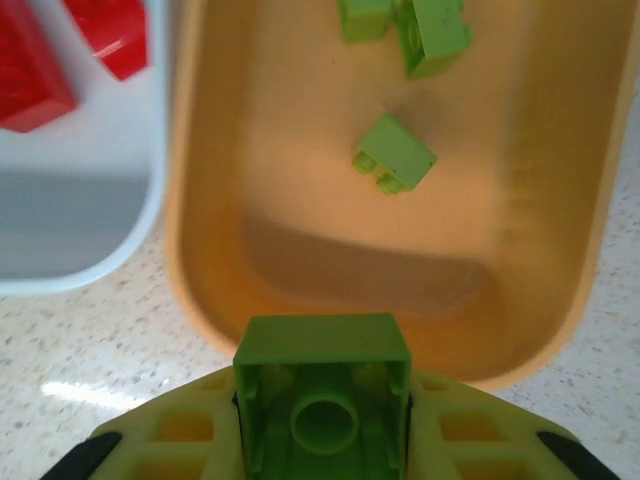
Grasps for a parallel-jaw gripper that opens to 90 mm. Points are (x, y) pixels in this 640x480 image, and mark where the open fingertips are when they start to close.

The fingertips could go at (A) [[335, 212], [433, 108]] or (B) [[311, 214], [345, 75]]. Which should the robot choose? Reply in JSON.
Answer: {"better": "A", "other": "slips"}

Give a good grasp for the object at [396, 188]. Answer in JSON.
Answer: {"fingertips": [[354, 198], [415, 123]]}

